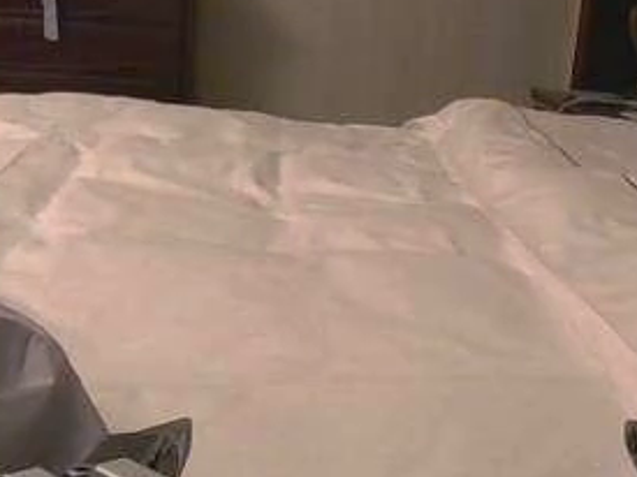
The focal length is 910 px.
What's the distance to the spot at pixel [557, 174] from the camera position?
approx. 115.2 cm
Which of the spot at pixel [191, 401] and the spot at pixel [26, 399] is at the front, depth-wise?
the spot at pixel [26, 399]
Which is at a greater distance from the camera, the spot at pixel [614, 336] or the spot at pixel [56, 218]?
the spot at pixel [56, 218]
Give me the depth of the spot at pixel [181, 186].
approx. 122.0 cm
is the spot at pixel [160, 390] further away than 50 cm from cam
yep
